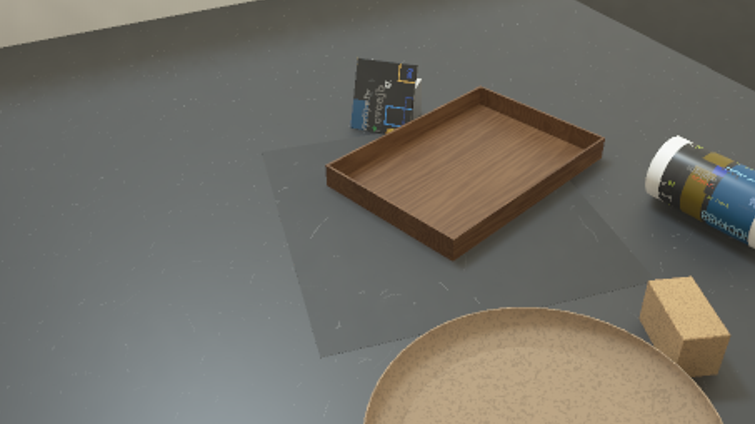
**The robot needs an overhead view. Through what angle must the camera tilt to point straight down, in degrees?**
54 degrees

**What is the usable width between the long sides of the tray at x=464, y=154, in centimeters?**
16.9 cm

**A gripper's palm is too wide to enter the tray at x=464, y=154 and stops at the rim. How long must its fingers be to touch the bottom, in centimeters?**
2.3 cm

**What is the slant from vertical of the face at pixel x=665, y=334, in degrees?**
0 degrees

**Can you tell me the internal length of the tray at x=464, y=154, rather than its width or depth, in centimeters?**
23.9 cm

